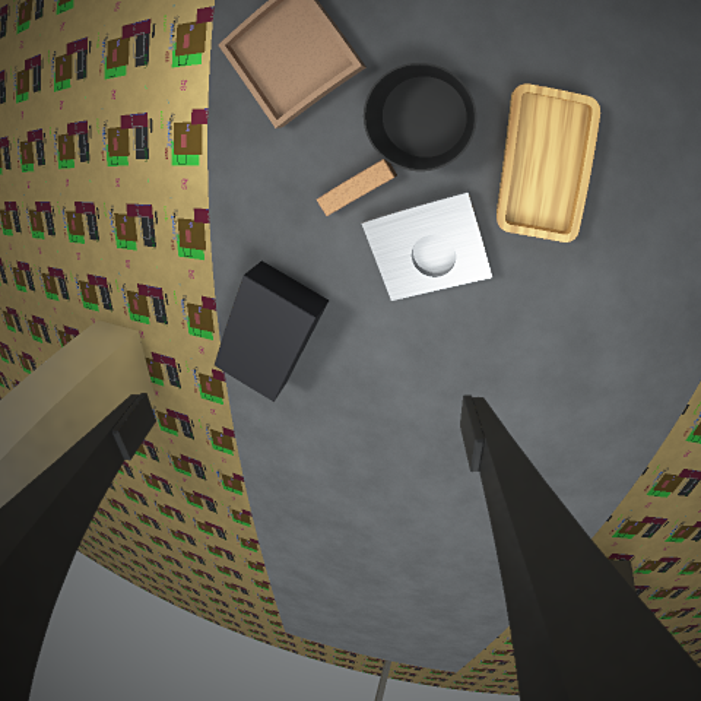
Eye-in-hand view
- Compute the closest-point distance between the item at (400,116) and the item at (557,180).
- 1.0 inches
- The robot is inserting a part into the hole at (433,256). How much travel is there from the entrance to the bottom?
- 0.4 inches
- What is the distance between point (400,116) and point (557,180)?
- 5.4 inches
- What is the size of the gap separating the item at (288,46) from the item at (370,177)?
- 2.9 inches
